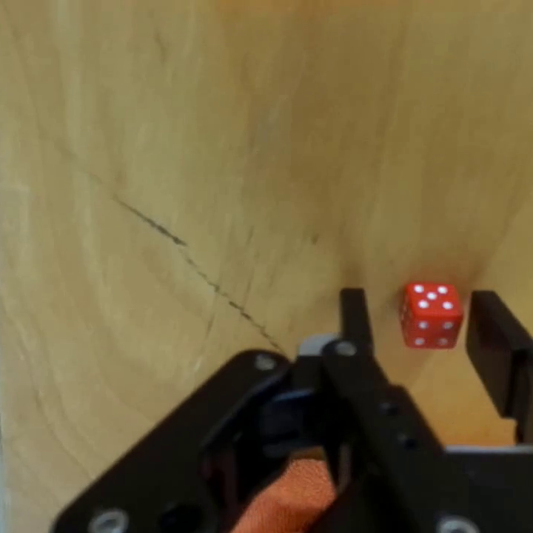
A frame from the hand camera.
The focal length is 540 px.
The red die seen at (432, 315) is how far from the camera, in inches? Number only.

6.4

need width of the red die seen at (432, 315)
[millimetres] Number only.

19

